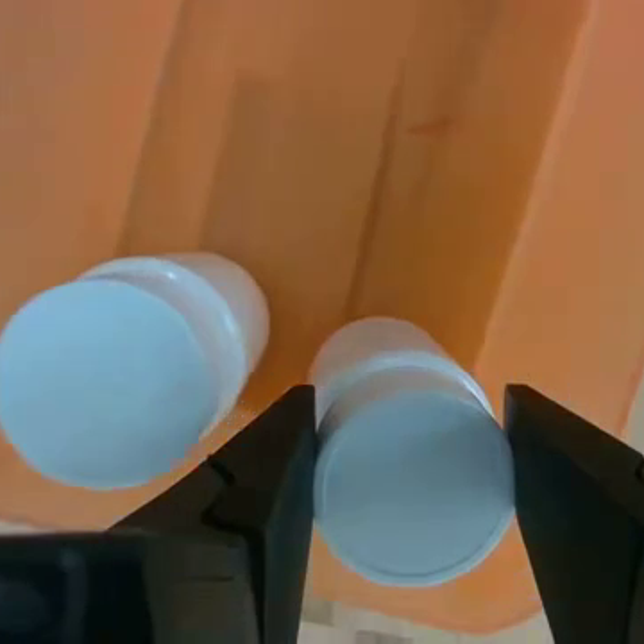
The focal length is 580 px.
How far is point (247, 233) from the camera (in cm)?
16.3
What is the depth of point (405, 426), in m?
0.090
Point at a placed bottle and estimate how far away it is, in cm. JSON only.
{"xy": [129, 349], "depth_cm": 9.2}
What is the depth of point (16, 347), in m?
0.090
